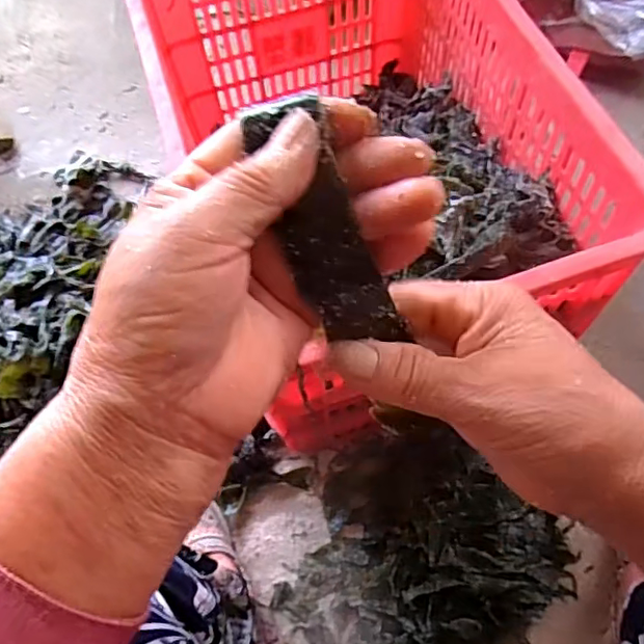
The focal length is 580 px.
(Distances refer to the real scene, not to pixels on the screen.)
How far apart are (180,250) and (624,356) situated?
26.89 inches

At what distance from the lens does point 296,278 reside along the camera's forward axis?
20.1cm

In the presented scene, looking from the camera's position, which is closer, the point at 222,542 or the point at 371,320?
the point at 371,320

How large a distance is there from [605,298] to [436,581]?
0.308 m

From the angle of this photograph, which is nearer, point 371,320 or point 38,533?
point 38,533

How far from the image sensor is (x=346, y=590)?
0.593 meters

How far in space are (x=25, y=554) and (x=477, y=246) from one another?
0.423 metres

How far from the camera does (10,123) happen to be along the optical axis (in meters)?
0.928

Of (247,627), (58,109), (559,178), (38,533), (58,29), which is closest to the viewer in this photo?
(38,533)

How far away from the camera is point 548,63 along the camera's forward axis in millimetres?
510

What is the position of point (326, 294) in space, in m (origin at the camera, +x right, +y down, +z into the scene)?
(0.002, -0.010, 0.203)

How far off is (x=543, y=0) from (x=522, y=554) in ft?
2.901

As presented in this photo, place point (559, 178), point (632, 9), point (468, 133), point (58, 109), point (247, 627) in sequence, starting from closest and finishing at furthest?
point (247, 627) < point (559, 178) < point (468, 133) < point (632, 9) < point (58, 109)

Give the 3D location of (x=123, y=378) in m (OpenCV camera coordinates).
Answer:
(-0.056, 0.016, 0.164)

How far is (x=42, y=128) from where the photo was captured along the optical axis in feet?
3.055

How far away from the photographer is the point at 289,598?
0.602 metres

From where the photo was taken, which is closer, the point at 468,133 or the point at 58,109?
the point at 468,133

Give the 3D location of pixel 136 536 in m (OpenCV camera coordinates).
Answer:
(-0.055, 0.064, 0.175)

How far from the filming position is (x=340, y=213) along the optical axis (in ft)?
0.635

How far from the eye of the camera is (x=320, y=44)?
0.796 metres

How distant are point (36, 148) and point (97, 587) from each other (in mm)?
910

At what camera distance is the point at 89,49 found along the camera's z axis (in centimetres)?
102.6

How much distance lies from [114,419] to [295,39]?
73.3 centimetres
